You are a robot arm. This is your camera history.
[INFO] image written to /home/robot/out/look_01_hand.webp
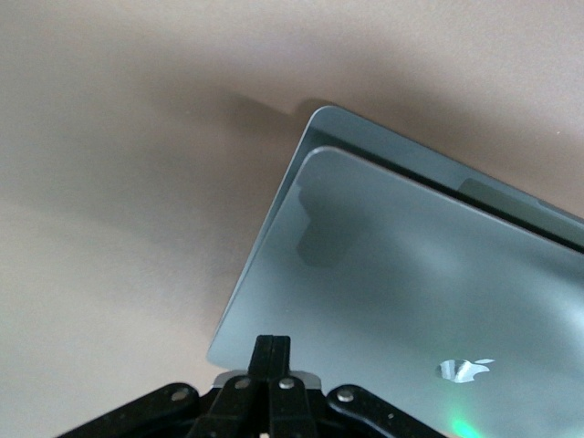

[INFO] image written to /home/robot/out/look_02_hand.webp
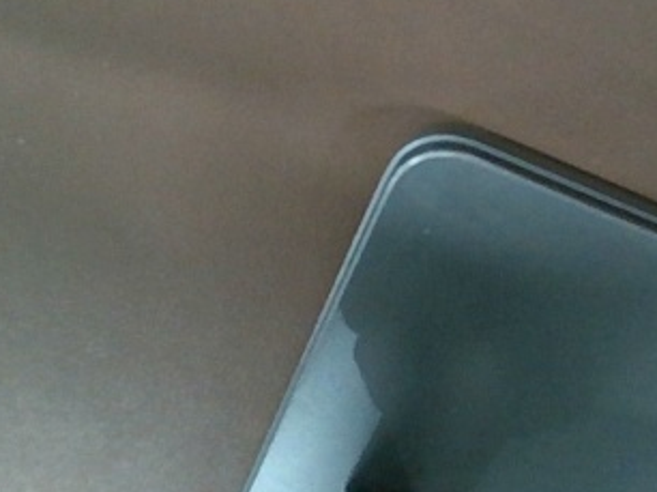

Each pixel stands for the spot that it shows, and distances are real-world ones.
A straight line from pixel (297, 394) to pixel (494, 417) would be 3.8cm long.
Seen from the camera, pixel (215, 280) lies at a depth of 15.3cm.
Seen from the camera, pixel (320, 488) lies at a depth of 17.1cm.
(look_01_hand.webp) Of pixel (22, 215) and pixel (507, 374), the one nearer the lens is pixel (22, 215).
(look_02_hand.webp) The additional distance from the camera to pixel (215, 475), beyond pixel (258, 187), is 3.7cm.
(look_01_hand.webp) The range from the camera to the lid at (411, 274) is 21.8cm.
